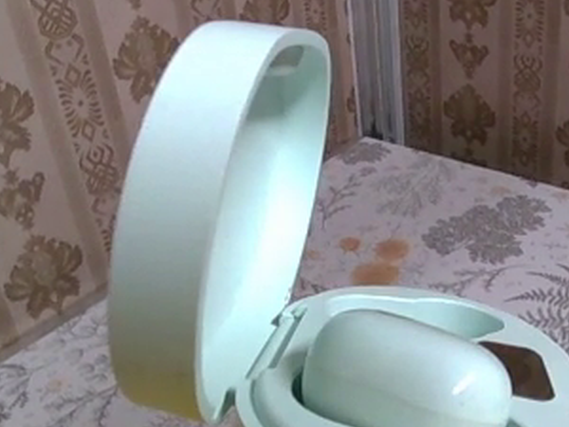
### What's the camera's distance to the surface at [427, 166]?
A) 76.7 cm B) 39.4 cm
A

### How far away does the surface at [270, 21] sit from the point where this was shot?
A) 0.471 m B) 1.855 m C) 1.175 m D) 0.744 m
D

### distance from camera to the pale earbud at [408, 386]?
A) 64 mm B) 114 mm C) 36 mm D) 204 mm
A

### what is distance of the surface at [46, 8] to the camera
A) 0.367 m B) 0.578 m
B

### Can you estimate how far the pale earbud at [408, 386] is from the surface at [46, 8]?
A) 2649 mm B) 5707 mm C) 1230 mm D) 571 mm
D

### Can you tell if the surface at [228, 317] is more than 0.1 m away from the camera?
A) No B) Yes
A

